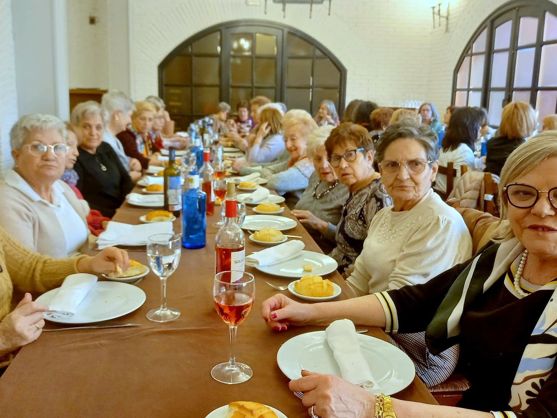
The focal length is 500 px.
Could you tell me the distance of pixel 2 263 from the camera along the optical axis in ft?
5.40

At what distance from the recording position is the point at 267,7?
8853 mm

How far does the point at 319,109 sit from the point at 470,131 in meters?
3.24

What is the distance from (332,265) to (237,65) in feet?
25.5

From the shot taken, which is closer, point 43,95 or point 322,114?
point 43,95

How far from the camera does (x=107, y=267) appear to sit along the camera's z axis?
1.67 m

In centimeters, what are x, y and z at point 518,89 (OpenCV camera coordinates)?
(326, -162, 697)

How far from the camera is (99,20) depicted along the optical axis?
8.48 meters

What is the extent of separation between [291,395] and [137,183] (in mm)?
2996

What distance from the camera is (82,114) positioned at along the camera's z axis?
3.61 meters

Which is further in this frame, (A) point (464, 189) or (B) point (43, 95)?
(B) point (43, 95)

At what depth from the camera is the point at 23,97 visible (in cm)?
460

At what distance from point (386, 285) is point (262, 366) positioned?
0.93m

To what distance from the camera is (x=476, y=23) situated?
7944mm

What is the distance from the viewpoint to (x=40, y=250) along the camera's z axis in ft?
6.96

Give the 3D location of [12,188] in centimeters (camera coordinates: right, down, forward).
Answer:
(-111, -8, 205)

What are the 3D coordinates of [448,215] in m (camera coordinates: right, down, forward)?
(0.61, 0.02, 1.84)

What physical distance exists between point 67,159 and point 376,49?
792cm

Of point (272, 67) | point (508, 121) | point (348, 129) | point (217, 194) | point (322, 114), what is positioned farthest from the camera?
point (272, 67)

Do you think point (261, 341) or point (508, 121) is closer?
point (261, 341)

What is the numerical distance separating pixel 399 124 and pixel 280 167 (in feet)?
7.76

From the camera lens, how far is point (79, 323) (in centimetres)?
132

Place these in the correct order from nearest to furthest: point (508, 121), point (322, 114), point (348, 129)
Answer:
point (348, 129) < point (508, 121) < point (322, 114)
